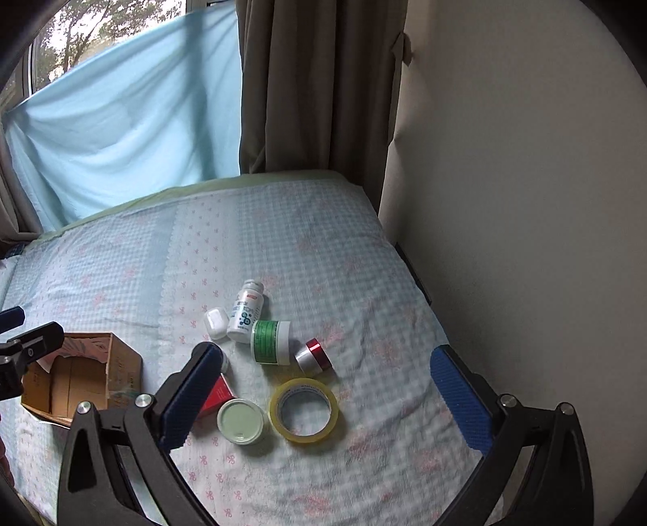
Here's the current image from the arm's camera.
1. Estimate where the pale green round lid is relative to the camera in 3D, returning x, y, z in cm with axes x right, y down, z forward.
(-11.2, 19.6, 28.4)
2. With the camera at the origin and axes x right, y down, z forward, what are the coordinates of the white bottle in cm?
(-12.2, 4.6, 38.5)
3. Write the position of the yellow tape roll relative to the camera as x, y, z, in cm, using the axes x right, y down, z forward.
(-4.0, 15.4, 32.5)
